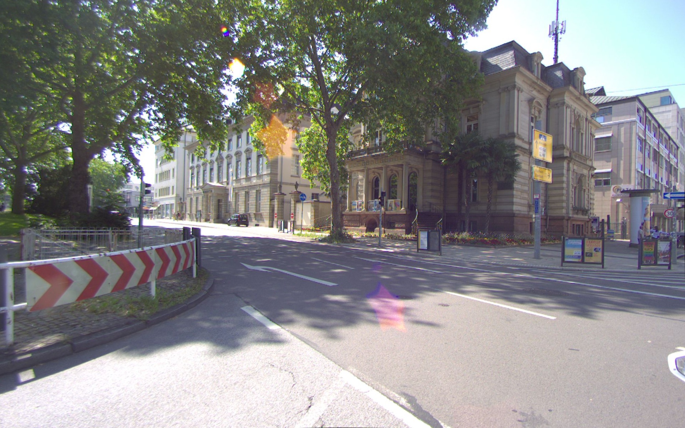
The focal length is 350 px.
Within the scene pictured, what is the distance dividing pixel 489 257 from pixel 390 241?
7.48 metres

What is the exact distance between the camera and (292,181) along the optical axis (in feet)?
150

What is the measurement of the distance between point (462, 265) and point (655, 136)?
6740 cm

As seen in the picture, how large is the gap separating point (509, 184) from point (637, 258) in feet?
40.0

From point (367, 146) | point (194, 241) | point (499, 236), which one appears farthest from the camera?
point (367, 146)

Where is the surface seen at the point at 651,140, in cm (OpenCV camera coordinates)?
(4676, -1115, 5351)

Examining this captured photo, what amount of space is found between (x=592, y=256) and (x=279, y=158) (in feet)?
121

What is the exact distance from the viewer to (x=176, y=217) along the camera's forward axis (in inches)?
2386

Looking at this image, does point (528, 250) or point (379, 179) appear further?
point (379, 179)

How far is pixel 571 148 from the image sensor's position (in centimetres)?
2932

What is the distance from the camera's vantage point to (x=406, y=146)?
26.7m

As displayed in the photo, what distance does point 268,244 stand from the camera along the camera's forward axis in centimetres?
1685

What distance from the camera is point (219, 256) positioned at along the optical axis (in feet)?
41.0

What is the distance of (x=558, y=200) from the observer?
1111 inches

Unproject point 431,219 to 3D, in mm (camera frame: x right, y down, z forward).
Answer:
(6444, 244, 26111)

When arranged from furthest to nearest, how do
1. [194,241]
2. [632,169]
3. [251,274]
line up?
[632,169], [251,274], [194,241]

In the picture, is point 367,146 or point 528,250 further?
point 367,146

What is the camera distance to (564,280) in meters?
8.94

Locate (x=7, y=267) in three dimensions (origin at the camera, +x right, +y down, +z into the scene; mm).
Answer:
(-3669, 529, 3813)

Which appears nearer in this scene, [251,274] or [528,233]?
[251,274]

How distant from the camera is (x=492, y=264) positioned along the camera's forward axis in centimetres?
1237

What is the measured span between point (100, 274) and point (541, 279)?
9366 mm

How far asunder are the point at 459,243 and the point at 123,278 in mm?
18380
